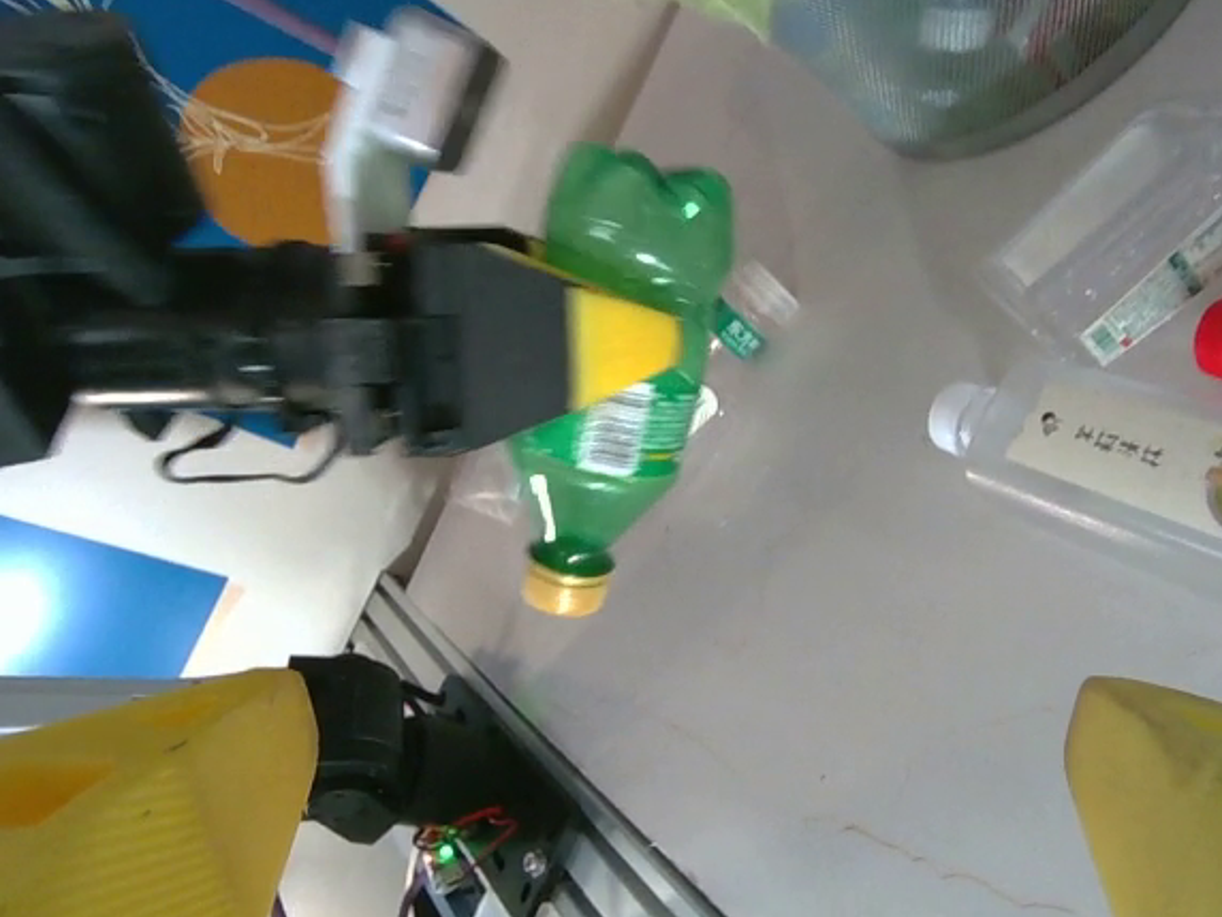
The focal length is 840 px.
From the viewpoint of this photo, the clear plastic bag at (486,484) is 709 mm away.
